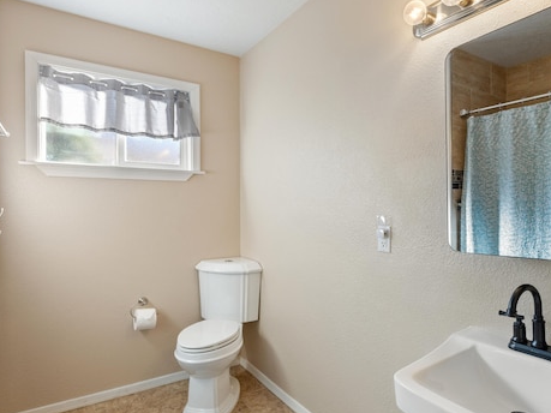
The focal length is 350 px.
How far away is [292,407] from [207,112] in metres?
2.16

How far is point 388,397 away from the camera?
61.2 inches

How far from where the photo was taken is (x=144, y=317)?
7.74 ft

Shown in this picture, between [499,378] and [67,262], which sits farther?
[67,262]

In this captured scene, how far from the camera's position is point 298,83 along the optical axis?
7.09ft

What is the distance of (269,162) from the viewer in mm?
2476

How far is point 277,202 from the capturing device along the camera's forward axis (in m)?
2.39

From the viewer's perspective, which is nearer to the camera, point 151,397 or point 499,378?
point 499,378

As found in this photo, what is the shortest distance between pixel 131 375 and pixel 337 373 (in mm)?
1490

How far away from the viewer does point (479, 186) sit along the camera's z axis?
1213mm

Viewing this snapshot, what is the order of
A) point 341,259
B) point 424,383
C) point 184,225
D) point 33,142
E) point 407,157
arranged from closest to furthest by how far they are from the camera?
1. point 424,383
2. point 407,157
3. point 341,259
4. point 33,142
5. point 184,225

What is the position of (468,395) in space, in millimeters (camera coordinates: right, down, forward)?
(594, 580, 1031)

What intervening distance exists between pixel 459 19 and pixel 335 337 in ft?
5.13

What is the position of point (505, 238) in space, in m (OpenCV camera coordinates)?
(0.77, 0.11, 1.12)

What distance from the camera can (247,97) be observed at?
108 inches

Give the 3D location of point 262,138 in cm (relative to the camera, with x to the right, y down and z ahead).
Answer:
(-9, -49, 256)

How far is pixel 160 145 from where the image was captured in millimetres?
2627

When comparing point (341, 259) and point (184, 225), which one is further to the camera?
point (184, 225)

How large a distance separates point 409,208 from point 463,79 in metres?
0.53

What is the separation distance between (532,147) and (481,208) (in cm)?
25

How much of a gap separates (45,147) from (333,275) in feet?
6.36

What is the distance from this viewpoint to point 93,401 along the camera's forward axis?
235cm

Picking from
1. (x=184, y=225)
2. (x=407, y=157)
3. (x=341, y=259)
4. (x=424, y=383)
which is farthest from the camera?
(x=184, y=225)
